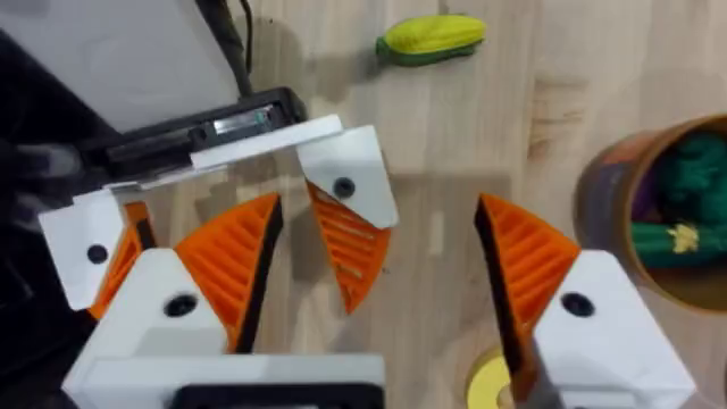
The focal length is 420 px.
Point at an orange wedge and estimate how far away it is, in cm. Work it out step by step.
Location: (345, 256)
Opposite edges: (326, 248), (386, 228)
Apparent span = sqrt((386 - 326)^2 + (248 - 228)^2) = 63 px
Real span ≈ 3.4 cm
Depth = focal length * real span / apparent span = 420 * 3.4 / 63 = 22.7 cm
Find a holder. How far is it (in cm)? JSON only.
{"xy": [611, 205], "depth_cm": 30.0}
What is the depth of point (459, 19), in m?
0.35
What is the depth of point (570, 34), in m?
0.37
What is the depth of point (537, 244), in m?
0.15
